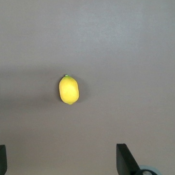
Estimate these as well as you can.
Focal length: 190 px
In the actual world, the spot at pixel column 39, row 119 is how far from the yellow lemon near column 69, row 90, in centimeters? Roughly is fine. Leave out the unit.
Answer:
16
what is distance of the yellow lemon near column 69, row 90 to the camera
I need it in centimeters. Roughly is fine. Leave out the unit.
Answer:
55
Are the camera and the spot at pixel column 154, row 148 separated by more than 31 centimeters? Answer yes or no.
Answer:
Yes.
